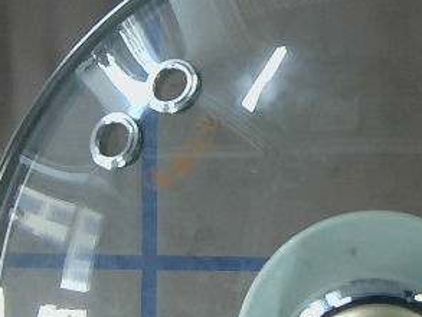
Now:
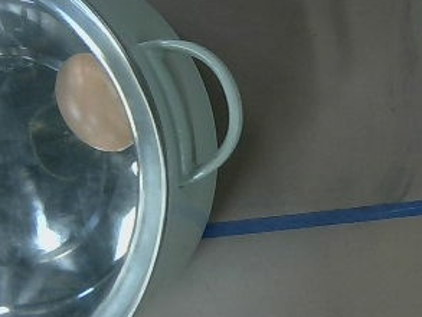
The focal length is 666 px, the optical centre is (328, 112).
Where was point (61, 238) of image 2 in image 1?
out of view
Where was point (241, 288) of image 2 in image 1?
out of view
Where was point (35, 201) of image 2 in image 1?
out of view
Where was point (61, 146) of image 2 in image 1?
out of view
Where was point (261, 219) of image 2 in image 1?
out of view
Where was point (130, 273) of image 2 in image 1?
out of view
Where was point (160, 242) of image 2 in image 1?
out of view
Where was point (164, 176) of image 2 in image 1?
out of view
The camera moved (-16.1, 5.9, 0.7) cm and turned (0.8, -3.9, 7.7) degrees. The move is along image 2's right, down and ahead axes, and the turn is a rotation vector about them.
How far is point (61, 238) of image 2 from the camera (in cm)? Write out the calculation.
In image 1: out of view, so can't triangulate
Depth ≈ 40.2 cm
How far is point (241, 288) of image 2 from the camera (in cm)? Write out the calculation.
In image 1: out of view, so can't triangulate
Depth ≈ 45.0 cm
